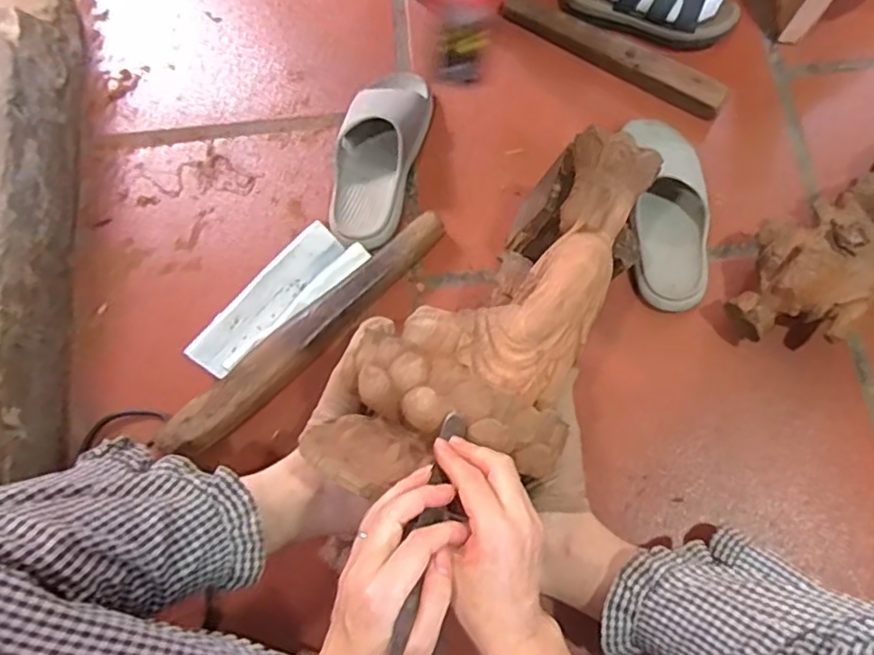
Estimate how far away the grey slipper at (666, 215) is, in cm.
75.9
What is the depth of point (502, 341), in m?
0.50
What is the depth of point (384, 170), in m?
0.76
